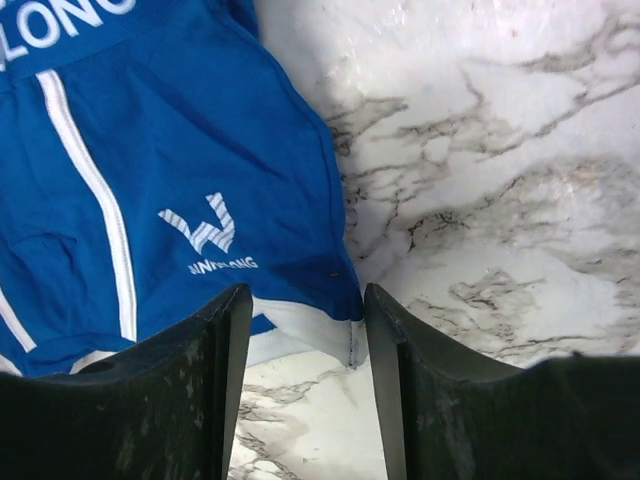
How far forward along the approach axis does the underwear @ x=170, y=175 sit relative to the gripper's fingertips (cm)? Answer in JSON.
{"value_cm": 5.5}
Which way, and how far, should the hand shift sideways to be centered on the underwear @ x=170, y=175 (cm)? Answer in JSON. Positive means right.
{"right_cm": -6.2}
